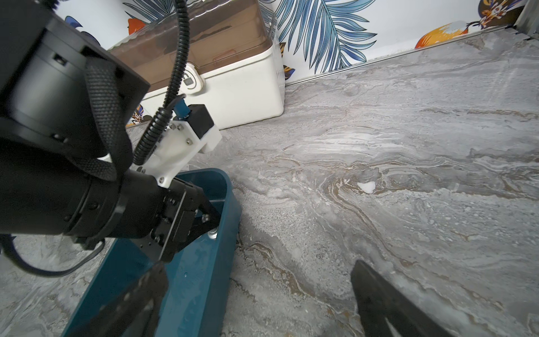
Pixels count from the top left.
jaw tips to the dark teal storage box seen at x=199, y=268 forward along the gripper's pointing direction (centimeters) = 11.0
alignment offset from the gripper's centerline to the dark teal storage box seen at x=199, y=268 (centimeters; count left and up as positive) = [8.7, -14.9]
